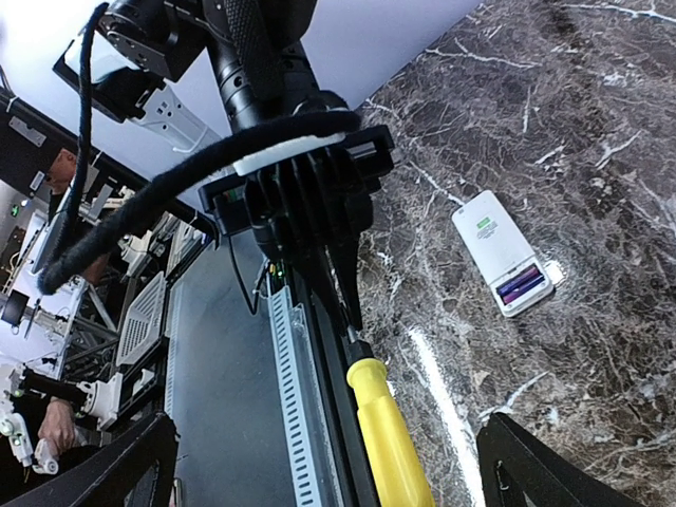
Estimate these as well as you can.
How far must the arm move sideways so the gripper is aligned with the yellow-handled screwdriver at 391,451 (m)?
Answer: 0.022 meters right
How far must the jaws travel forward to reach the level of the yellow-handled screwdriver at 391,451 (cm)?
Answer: 1.1 centimeters
